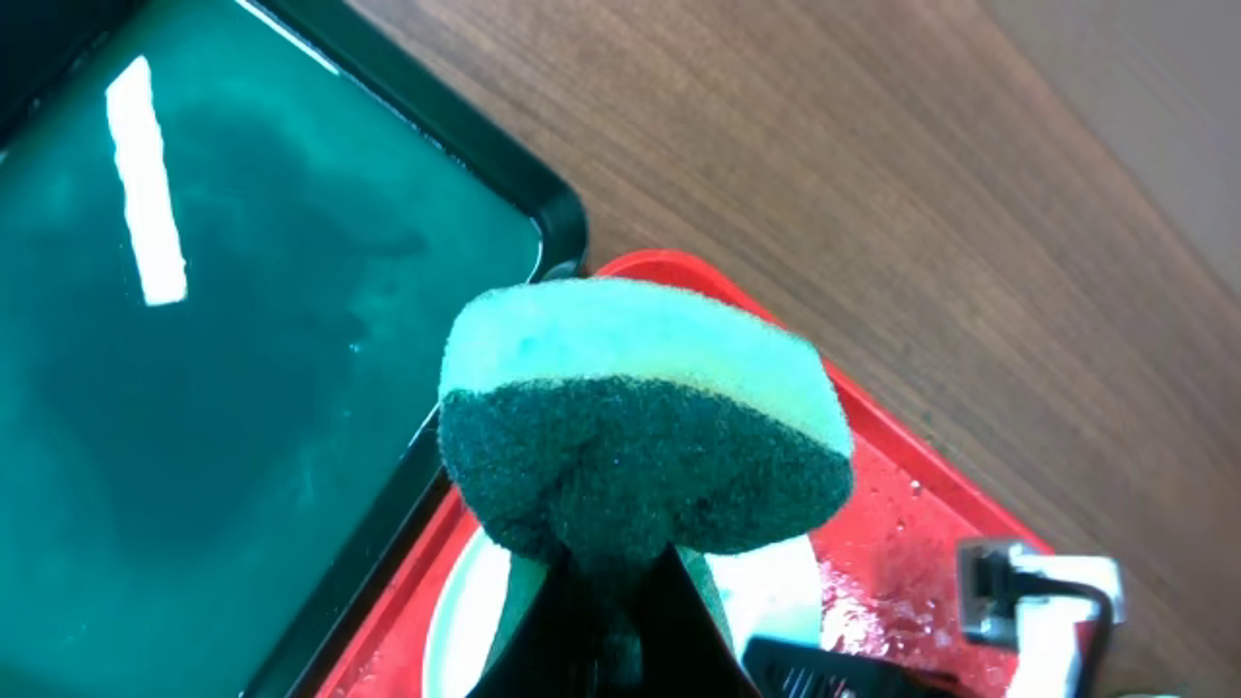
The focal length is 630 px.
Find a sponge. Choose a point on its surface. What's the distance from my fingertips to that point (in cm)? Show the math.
Where the fingertips would meet: pixel (615, 573), depth ≈ 9.5 cm
Sponge: pixel (644, 429), depth ≈ 7.5 cm
Forward = object depth - fingertip depth = 7.5 - 9.5 = -2.0 cm
Right of the fingertips ≈ 0.4 cm
Down from the fingertips ≈ -2.4 cm
Total distance = √(forward² + right² + down²) = √((-2.0)² + 0.4² + (-2.4)²) = 3.1 cm
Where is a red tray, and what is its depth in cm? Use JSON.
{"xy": [885, 545], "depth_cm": 34.5}
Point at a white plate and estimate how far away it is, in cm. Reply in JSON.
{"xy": [768, 574], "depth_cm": 31.3}
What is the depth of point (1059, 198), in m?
0.411
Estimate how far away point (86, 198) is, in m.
0.219
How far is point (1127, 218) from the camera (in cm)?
43.6
